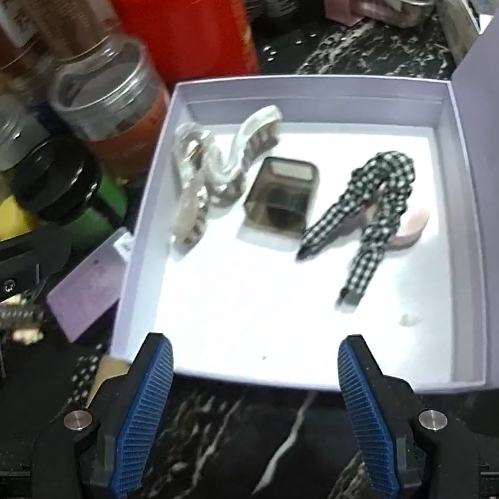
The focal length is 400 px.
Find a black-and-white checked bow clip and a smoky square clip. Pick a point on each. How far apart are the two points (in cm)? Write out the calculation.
Black-and-white checked bow clip: pixel (360, 206), depth: about 25.8 cm
Smoky square clip: pixel (279, 197), depth: about 27.0 cm
Difference across the image: about 5.4 cm
Depth difference = 27.0 - 25.8 = 1.2 cm
Straight-line distance = sqrt(difference across the image^2 + depth difference^2) = sqrt(5.4^2 + 1.2^2) = 5.5 cm
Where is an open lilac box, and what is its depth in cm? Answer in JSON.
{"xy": [308, 93], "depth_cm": 30.0}
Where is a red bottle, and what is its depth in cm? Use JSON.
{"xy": [179, 10], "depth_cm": 24.6}
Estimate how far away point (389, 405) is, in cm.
8.1
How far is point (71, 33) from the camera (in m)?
0.222
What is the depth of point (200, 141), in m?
0.298
